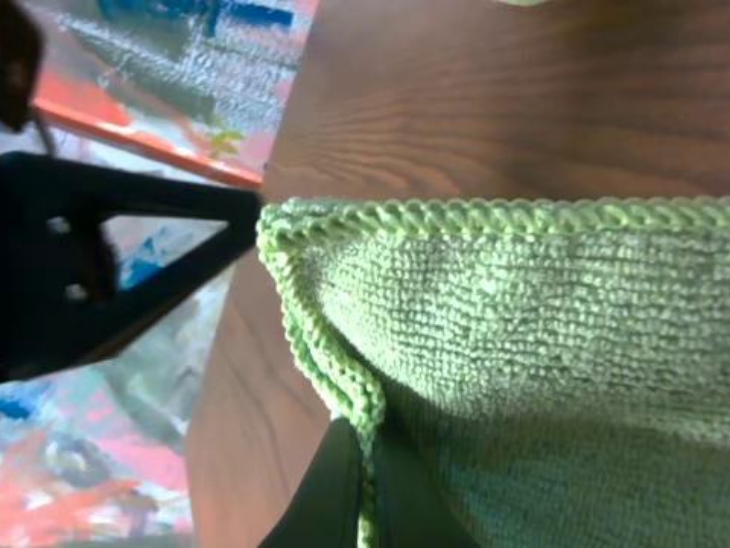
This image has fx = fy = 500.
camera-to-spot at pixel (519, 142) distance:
0.244m
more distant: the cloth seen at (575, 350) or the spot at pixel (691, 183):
the spot at pixel (691, 183)
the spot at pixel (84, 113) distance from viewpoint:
0.853m
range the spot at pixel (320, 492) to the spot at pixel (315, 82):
0.611m
